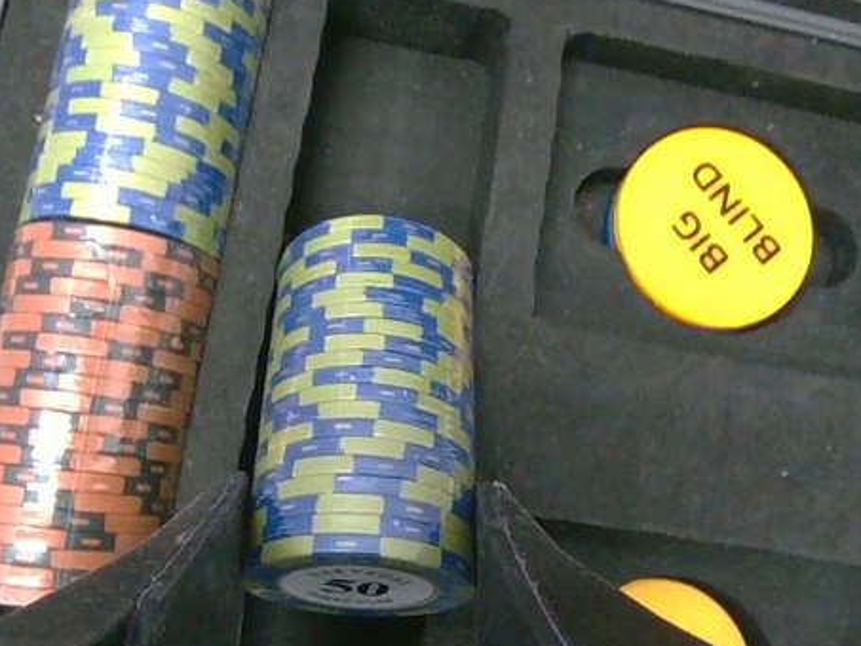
Ignoring left-right and up-down, how far ahead of the fingers along the gripper's pointing direction is the black case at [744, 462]? In mm, please.
20 millimetres

What left-right shift would put the TCP in line with the black case? In mm, please.
80 millimetres to the right

